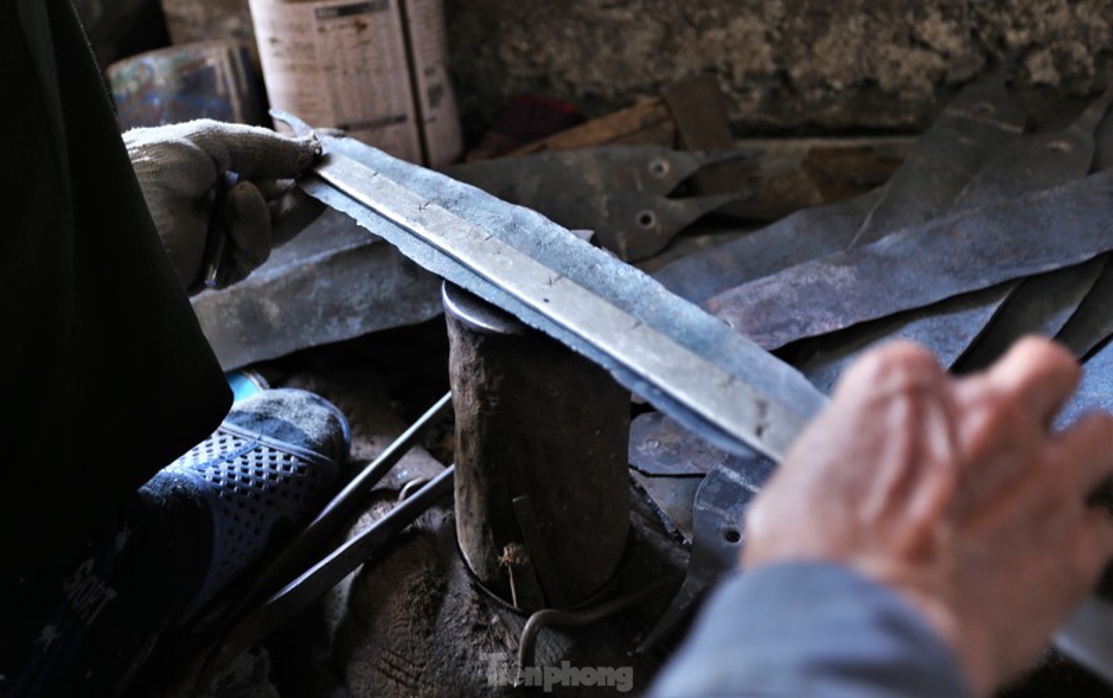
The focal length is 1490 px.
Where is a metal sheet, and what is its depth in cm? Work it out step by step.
Pixel: (575, 299)
Edge pixels: (329, 157), (800, 424)
Span in pixels = √((800 − 329)² + (424 − 157)²) = 541 px
Physical span ≈ 29.0 cm
Depth = focal length × physical span ÷ span in pixels = 1490 × 29.0 ÷ 541 = 79.9 cm
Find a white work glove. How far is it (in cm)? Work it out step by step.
Pixel: (198, 178)
Edge pixels: (139, 181), (319, 209)
Span in pixels = √((319 − 139)² + (209 − 181)²) = 182 px
Physical span ≈ 11.5 cm
Depth = focal length × physical span ÷ span in pixels = 1490 × 11.5 ÷ 182 = 94.1 cm
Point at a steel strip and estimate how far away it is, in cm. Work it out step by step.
Pixel: (578, 310)
Edge pixels: (323, 160), (790, 440)
Span in pixels = √((790 − 323)² + (440 − 160)²) = 545 px
Physical span ≈ 28.0 cm
Depth = focal length × physical span ÷ span in pixels = 1490 × 28.0 ÷ 545 = 76.6 cm
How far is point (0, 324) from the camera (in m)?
0.78
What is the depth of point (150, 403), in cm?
87.3
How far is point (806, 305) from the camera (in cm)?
108.2
